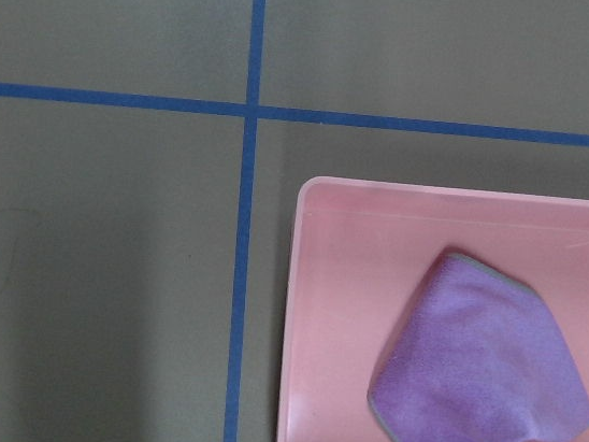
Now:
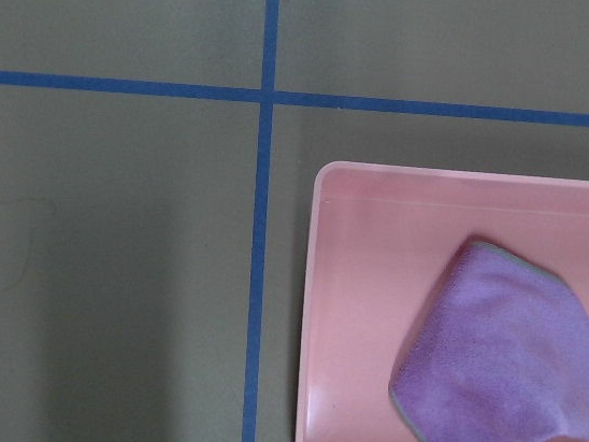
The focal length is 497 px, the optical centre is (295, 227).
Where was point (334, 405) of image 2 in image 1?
[315, 413]
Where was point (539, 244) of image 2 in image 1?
[511, 256]
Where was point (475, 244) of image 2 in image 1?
[451, 256]
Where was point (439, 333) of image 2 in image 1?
[416, 342]
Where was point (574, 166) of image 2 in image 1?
[544, 182]
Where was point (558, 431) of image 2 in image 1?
[528, 436]
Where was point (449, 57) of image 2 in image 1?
[427, 76]
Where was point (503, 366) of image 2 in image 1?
[477, 373]
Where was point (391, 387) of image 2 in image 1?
[370, 395]
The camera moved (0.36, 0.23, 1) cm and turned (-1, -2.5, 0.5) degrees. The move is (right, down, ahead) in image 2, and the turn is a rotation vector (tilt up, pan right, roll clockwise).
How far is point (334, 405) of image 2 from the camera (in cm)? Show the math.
Same point in image 1: (315, 413)
Lens distortion: small
Without the rotation = (315, 413) rotated by (1, 2.5, -0.5) degrees = (338, 403)
Disparity in x = 338 - 334 = 4 px, too small to triangulate
Estimated depth ≈ 38.1 cm
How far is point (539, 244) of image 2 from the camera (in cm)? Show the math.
Same point in image 1: (511, 256)
Lens distortion: small
Without the rotation = (511, 256) rotated by (1, 2.5, -0.5) degrees = (537, 246)
Disparity in x = 537 - 539 = -2 px, too small to triangulate
Estimated depth ≈ 39.9 cm
